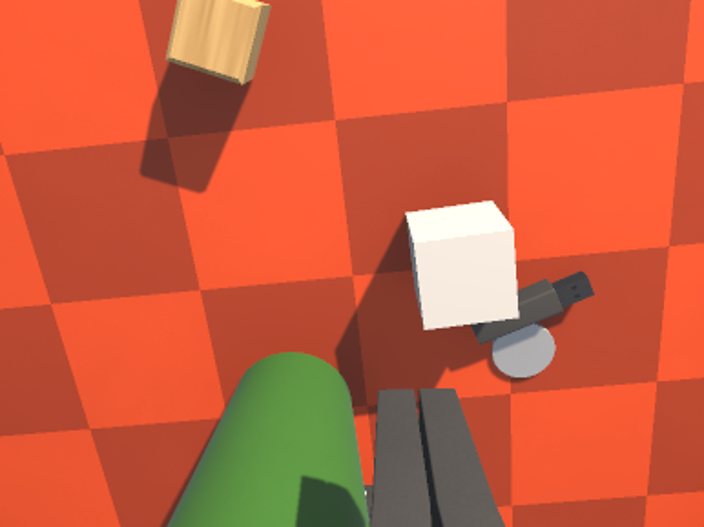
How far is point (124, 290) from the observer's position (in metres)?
0.220

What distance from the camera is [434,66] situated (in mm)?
189

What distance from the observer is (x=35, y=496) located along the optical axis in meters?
0.257

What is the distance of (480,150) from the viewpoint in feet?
0.655

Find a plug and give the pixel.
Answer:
(537, 305)

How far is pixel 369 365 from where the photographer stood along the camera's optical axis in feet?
0.760

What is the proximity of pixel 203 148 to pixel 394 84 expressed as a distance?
0.067m

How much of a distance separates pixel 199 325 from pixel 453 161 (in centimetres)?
11.1

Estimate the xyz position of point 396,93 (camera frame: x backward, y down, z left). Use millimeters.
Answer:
(-192, -55, -15)

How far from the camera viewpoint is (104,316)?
0.735ft

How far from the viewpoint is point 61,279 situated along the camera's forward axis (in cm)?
21.8

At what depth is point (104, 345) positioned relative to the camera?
0.229 metres

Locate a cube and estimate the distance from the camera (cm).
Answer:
(464, 265), 18.3 cm

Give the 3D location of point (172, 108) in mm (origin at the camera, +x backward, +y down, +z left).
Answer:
(-194, -51, 59)

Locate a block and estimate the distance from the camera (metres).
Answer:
(217, 31), 0.164 metres

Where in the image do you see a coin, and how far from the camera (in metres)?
(524, 351), 0.227 metres
